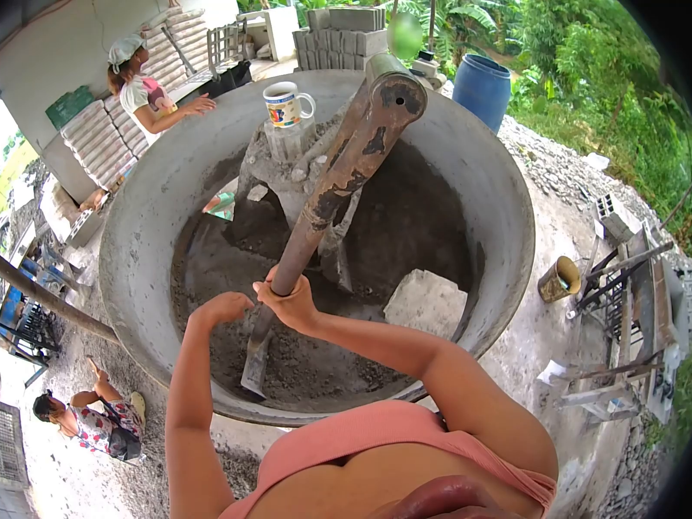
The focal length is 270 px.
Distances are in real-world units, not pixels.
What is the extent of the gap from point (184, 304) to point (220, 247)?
30.0 cm

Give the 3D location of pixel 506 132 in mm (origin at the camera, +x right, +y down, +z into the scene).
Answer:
(1940, -1510, 2478)

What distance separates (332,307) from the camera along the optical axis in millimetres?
964

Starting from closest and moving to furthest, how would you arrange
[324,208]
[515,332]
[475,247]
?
[324,208] < [475,247] < [515,332]

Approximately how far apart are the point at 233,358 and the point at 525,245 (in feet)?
3.30

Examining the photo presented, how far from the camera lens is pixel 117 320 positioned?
1.491 feet

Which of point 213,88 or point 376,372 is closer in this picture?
point 376,372

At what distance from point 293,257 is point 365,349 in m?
0.20

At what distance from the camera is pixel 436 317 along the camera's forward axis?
58.09 inches

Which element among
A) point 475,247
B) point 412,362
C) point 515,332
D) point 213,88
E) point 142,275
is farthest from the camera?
point 213,88

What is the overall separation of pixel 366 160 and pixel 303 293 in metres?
0.28

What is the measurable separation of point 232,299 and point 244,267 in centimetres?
57.1

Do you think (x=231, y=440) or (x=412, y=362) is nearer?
(x=412, y=362)

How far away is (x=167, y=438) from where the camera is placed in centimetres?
26.5

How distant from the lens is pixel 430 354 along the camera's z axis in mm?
383

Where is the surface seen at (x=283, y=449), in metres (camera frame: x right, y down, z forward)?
(-0.072, 0.238, 0.265)

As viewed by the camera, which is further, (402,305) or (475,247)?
(402,305)

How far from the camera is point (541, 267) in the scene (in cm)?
163.3

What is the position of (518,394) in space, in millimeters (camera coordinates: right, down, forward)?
(1078, 782, 1206)

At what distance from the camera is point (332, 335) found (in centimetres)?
41.3

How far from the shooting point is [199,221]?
47.29 inches

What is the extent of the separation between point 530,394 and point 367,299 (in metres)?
1.31

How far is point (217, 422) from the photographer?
116.8 centimetres
